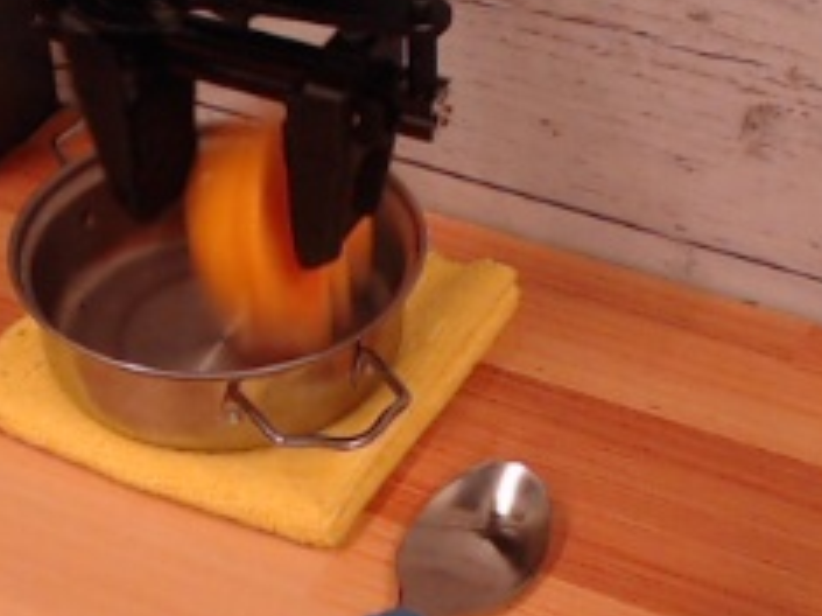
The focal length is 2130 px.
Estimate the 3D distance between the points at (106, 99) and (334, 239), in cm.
6.0
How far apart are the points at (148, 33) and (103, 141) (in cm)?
2.9
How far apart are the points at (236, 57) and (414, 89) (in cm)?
4.3
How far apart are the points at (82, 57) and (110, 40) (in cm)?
0.9
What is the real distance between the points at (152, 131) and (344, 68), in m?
0.064
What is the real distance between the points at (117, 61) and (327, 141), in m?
0.054
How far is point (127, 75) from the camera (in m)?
0.476
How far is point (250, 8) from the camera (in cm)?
44.4
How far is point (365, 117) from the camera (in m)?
0.454
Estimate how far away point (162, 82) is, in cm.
49.2
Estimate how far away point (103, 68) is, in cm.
47.1
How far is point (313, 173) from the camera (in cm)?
46.2
